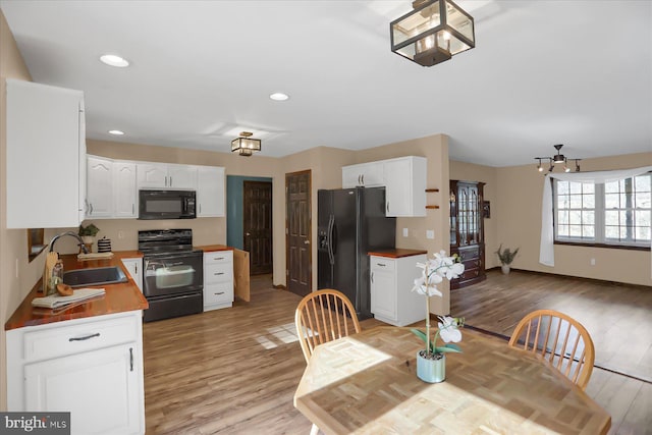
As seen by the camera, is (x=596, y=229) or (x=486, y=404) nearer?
(x=486, y=404)

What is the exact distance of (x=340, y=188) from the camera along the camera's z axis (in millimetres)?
4996

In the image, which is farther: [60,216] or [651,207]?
[651,207]

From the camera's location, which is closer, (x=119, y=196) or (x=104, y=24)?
(x=104, y=24)

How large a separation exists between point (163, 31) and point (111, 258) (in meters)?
3.08

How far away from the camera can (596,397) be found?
2.61 metres

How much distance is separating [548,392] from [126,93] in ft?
11.5

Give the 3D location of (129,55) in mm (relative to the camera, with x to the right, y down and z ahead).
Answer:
(-1299, -1073, 2178)

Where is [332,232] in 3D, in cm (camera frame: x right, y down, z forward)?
(9, 22, 470)

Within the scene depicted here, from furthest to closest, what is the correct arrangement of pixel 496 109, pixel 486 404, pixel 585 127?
pixel 585 127, pixel 496 109, pixel 486 404

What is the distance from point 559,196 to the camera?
7059 mm

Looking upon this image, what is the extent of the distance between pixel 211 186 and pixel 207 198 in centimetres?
19

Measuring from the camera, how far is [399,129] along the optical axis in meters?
4.14

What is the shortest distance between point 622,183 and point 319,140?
6.00 meters

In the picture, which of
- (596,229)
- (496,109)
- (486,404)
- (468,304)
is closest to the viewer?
(486,404)

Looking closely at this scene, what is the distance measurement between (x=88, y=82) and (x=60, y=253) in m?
2.72

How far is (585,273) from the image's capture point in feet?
21.9

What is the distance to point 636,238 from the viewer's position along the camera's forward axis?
614cm

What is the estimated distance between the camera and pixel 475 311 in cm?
479

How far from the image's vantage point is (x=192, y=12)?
170cm

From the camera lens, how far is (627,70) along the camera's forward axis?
96.5 inches

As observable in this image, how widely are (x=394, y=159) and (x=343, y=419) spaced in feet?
12.2

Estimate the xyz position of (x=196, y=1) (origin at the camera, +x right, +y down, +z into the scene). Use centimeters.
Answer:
(-64, -106, 161)
